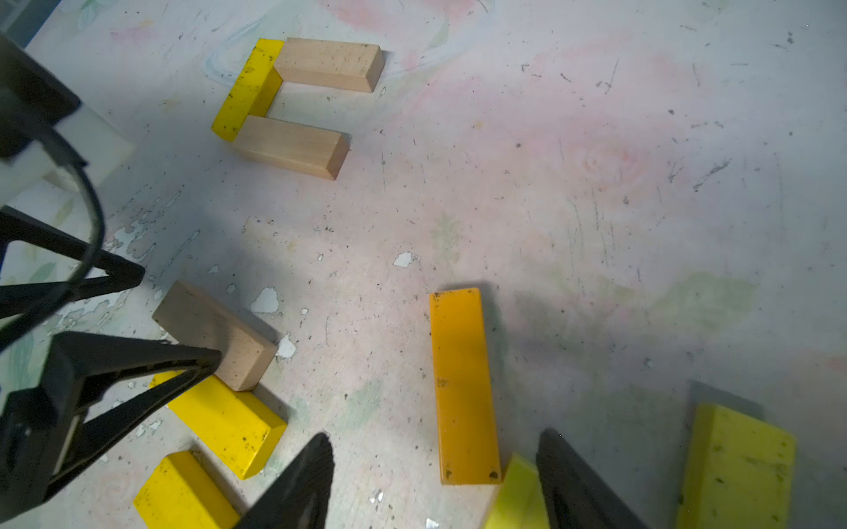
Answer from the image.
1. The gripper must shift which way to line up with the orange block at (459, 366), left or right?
right
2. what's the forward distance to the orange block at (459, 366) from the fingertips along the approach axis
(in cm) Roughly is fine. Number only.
6
